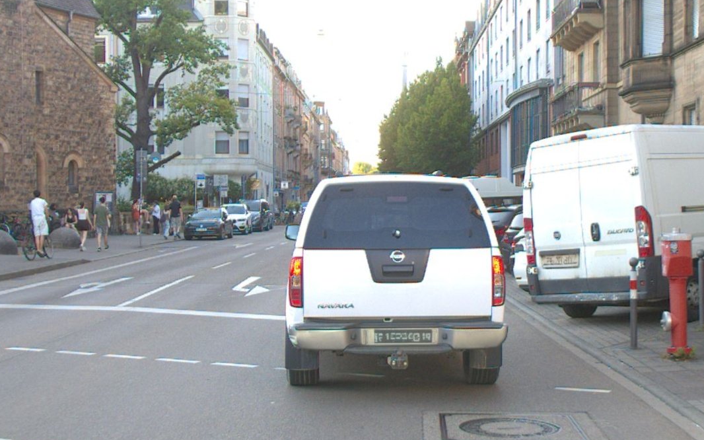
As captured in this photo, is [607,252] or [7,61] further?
[7,61]

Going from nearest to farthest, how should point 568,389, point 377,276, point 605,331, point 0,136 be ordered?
point 377,276, point 568,389, point 605,331, point 0,136

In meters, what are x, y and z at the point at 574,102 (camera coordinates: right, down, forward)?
(8.58, -4.33, 40.74)

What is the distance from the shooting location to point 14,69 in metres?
45.0

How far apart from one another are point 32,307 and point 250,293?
381 centimetres

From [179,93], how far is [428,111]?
19198mm

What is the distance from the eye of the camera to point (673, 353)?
1052 cm

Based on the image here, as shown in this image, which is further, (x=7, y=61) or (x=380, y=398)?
(x=7, y=61)

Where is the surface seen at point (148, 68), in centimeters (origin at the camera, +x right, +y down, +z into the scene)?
(-1352, -965, 7180)

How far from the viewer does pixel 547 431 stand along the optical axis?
7240 millimetres

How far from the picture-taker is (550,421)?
7.70 m

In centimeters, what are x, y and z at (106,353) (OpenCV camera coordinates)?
(-258, 134, 1137)

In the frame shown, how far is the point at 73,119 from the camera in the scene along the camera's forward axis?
49.7 metres

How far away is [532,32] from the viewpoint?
204 ft

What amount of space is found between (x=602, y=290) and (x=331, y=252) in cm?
644

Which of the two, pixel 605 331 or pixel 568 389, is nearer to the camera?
pixel 568 389

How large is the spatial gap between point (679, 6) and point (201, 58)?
45.0 m

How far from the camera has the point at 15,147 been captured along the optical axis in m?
44.9

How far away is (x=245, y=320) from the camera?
14.7 metres

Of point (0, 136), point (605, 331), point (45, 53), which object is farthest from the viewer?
point (45, 53)

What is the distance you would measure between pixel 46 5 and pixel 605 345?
45.5 metres

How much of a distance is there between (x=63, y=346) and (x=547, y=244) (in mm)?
6325

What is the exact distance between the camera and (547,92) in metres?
45.8
